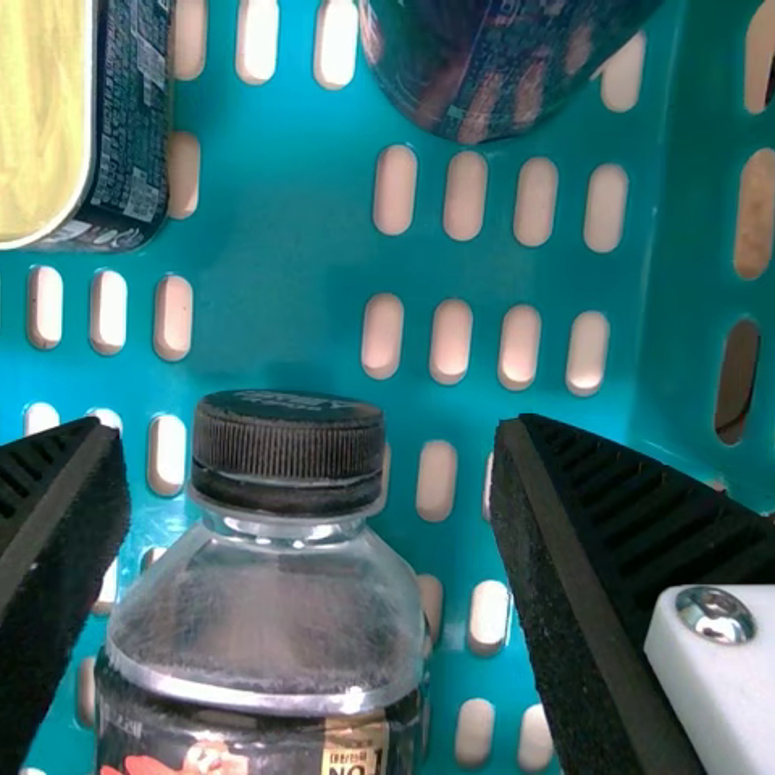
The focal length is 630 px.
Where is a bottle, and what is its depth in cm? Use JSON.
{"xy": [263, 653], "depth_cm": 11.0}
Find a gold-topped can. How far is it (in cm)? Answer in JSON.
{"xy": [2, 125], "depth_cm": 11.5}
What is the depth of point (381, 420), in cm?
12.7
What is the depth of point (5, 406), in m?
0.174
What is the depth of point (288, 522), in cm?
11.7
